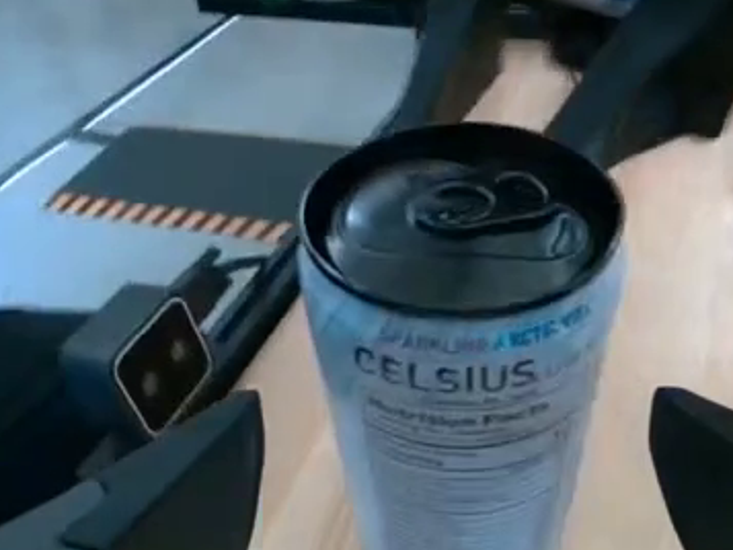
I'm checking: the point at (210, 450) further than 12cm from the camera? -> No.
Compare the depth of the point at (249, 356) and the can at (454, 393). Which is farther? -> point at (249, 356)
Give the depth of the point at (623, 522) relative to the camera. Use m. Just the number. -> 0.227
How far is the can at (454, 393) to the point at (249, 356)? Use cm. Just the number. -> 21.9
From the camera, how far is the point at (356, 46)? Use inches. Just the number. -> 100.7
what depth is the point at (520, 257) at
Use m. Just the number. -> 0.103
